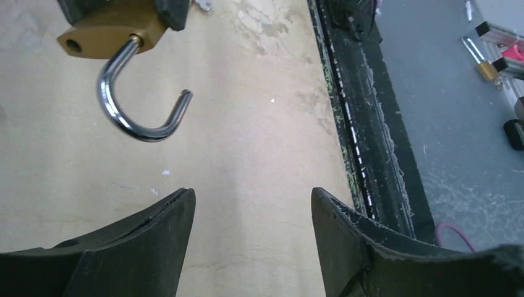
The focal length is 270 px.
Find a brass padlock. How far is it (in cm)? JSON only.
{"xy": [126, 18], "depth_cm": 9.3}
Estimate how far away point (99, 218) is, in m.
0.227
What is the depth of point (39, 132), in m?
0.232
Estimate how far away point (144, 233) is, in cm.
8.7
